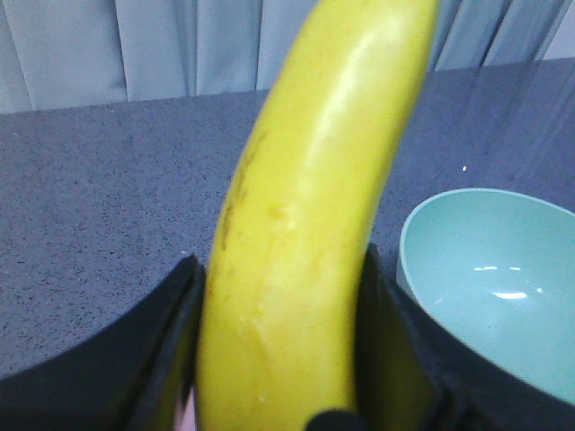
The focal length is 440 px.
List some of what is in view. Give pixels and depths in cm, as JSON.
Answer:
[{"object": "bright yellow banana", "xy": [305, 225], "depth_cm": 9.6}, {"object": "pale green bowl", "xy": [490, 278], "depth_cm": 40.2}]

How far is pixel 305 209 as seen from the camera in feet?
0.32

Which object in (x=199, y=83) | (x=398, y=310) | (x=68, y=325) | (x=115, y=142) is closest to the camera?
(x=398, y=310)

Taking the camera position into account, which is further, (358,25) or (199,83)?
(199,83)

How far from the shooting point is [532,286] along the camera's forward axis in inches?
15.44

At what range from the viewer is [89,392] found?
61 millimetres

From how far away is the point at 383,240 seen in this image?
459 mm

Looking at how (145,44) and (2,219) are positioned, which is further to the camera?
(145,44)

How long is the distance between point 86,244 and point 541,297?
410 millimetres

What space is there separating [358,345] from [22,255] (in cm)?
37.9

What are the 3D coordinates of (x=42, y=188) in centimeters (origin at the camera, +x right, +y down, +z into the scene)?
(-25.4, -0.8, 46.0)

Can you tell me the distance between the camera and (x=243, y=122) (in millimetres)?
608

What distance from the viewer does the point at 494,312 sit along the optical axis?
0.39 m

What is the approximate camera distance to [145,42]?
563mm

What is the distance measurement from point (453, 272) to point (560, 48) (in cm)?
77.4

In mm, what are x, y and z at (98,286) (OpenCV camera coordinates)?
(-161, 77, 376)

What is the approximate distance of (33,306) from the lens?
353mm
